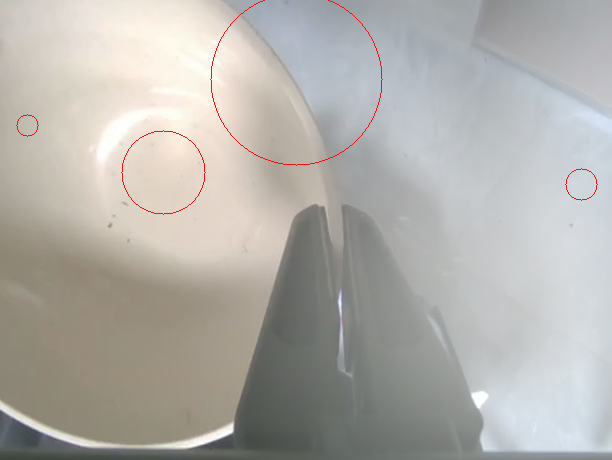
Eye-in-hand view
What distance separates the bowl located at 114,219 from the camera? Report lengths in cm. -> Close to 18.6 cm.
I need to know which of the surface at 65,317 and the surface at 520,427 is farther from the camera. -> That's the surface at 520,427.
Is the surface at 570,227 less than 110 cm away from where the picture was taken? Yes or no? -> yes
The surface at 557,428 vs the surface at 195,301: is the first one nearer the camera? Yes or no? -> no
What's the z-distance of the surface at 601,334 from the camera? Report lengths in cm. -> Close to 56.8 cm.
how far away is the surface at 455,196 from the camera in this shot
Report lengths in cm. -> That's 61.1 cm.
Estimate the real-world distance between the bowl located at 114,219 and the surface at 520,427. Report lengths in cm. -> About 64.9 cm.
